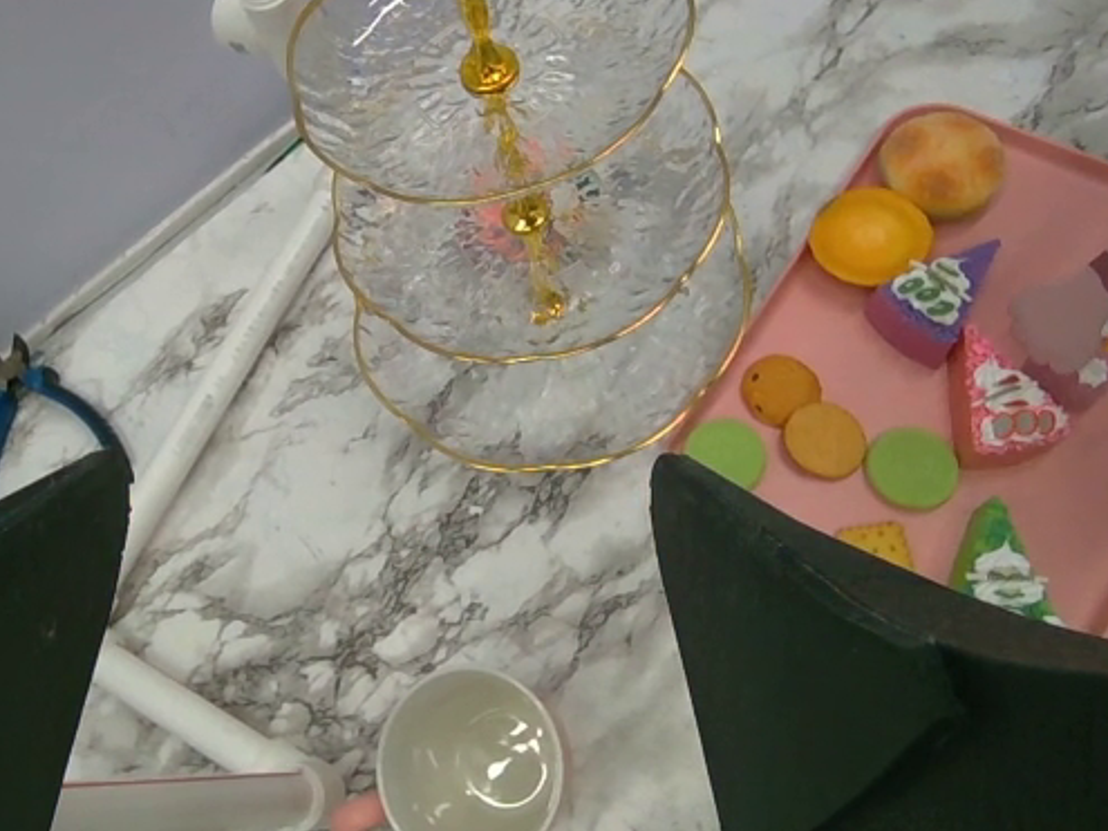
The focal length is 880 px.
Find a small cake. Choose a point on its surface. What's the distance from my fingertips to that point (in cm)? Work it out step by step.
Where the fingertips would meet: at (388, 474), depth ~ 14.9 cm
Small cake: at (1010, 419), depth ~ 43.1 cm
Forward = object depth - fingertip depth = 43.1 - 14.9 = 28.2 cm
Right of the fingertips ~ 29.6 cm
Down from the fingertips ~ 1.0 cm
Distance = sqrt(forward**2 + right**2 + down**2) = sqrt(28.2**2 + 29.6**2 + 1.0**2) = 40.9 cm
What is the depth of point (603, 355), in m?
0.540
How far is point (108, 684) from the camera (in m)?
0.510
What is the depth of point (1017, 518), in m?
0.446
